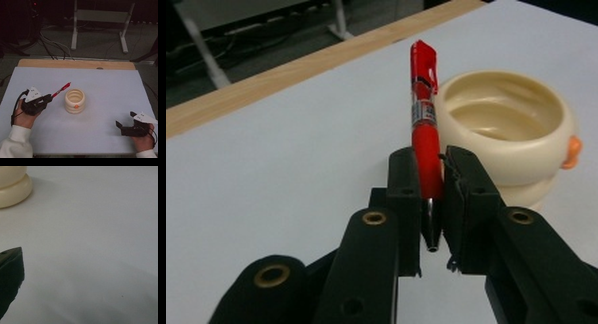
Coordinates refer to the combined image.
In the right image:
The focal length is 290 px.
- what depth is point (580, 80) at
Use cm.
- Approx. 37 cm.
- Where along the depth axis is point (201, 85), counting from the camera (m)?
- Approx. 1.58 m.
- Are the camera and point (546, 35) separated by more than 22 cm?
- Yes.
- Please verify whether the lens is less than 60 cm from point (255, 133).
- Yes.
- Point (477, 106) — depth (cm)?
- Approx. 24 cm.
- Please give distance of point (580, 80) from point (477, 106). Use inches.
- Approx. 9 in.
